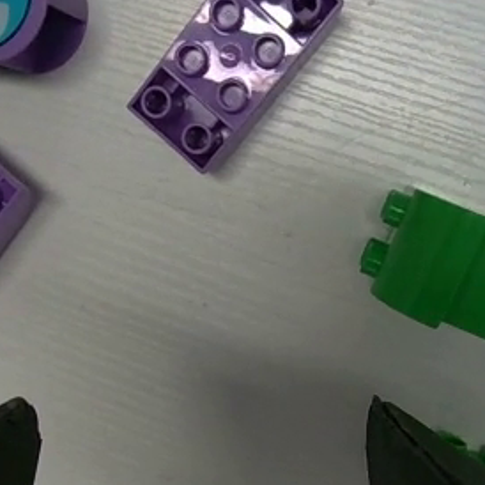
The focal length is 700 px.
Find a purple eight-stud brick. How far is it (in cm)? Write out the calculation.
Pixel: (271, 11)
Edges: (192, 20), (280, 88)
Size in pixels = √((280 − 192)² + (88 − 20)²) = 111 px
True size ≈ 3.2 cm
Depth = focal length × true size / size in pixels = 700 × 3.2 / 111 = 20.2 cm
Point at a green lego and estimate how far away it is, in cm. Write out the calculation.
Pixel: (455, 266)
Edges: (422, 323), (469, 210)
Size in pixels = √((469 − 422)² + (323 − 210)²) = 122 px
True size ≈ 3.1 cm
Depth = focal length × true size / size in pixels = 700 × 3.1 / 122 = 17.8 cm
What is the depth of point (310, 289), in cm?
23.4
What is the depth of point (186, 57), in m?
0.203
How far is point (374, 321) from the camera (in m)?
0.233
